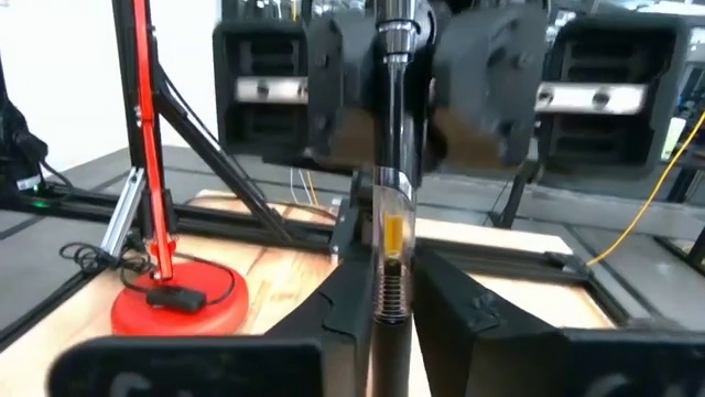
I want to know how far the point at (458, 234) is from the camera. 69.5 centimetres
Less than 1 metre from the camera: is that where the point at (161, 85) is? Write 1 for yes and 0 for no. 1
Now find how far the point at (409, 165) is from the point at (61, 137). 326.6 centimetres
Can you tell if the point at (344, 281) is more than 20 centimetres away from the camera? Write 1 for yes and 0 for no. 0
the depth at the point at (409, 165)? 9.7 centimetres
